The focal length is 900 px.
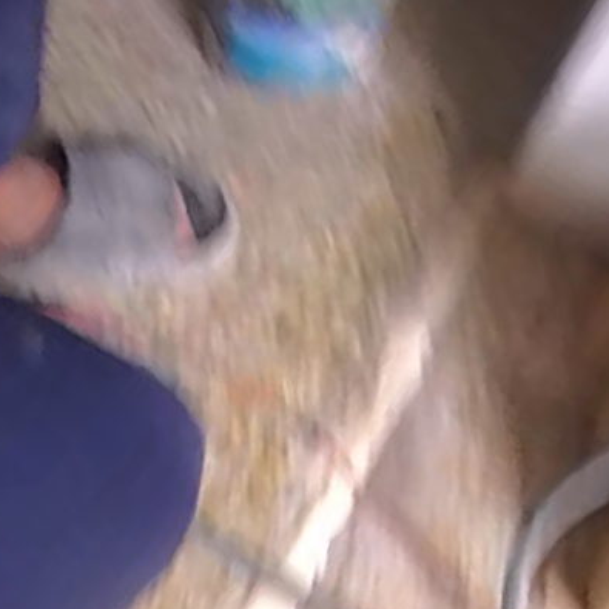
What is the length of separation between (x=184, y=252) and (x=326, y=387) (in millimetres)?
151

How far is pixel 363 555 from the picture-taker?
62.7 cm

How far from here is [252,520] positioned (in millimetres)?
635

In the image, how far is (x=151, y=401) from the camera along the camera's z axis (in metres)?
0.397

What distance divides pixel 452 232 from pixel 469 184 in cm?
6.1

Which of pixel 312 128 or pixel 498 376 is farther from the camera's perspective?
pixel 312 128

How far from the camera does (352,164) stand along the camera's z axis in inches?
31.50

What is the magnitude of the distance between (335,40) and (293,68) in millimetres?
41

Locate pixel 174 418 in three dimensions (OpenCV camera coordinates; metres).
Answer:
(-0.058, 0.051, 0.399)

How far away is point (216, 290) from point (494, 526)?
0.887 feet

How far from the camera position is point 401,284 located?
2.433 ft

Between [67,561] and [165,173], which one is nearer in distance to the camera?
[67,561]

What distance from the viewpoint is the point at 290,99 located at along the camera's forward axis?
0.791m

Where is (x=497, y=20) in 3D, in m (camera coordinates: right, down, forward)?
(0.198, -0.294, 0.947)

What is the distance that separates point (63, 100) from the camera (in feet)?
2.575

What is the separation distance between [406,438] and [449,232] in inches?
7.71

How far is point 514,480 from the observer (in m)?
0.677

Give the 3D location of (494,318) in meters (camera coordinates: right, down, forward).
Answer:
(0.148, 0.011, 0.726)

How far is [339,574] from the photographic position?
0.618 m

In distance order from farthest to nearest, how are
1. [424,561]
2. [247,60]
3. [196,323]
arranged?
[247,60], [196,323], [424,561]

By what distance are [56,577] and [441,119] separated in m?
0.621

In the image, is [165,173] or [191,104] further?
[191,104]

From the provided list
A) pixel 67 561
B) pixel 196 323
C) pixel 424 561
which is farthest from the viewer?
pixel 196 323
